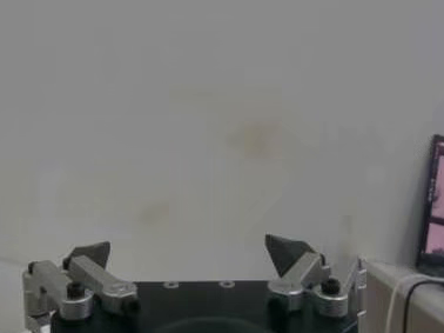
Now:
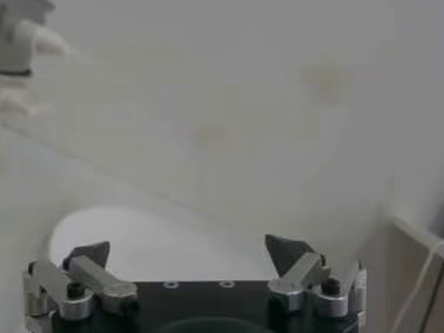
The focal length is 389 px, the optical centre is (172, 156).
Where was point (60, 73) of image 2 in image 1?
out of view
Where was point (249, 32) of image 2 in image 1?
[171, 110]
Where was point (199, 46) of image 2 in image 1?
[126, 133]
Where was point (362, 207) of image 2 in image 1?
[325, 253]
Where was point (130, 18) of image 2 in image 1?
[56, 121]
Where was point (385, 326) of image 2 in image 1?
out of view
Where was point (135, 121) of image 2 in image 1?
[80, 217]
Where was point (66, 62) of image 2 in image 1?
[2, 175]
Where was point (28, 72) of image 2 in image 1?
out of view
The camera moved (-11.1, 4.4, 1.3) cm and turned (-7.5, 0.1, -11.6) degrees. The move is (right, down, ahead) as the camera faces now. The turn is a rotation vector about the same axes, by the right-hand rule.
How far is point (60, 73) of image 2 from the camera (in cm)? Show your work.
Same point in image 1: out of view, so can't triangulate
Depth by eye ≈ 66.4 cm
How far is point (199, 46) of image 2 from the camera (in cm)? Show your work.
Same point in image 1: (126, 133)
Lens distortion: small
With the camera's turn undone = (126, 133) rotated by (7.5, -0.1, 11.6) degrees = (135, 72)
Shift in x = 135 - 199 = -64 px
Pixels from centre = 135 - 172 = -37 px
Depth = (focal length × move right - pixels from centre × move ahead) / shift = (389 × (-11.1) - (-37) × 1.3) / (-64) = (-4317.9 - (-48.1)) / (-64) = -4269.8 / (-64) = 66.7 cm
